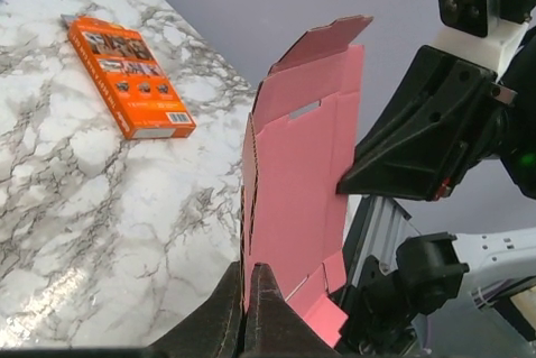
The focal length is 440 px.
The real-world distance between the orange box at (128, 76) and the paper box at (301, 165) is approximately 392 mm.
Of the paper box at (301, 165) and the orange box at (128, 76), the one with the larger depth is the orange box.
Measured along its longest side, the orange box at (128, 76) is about 189 mm.
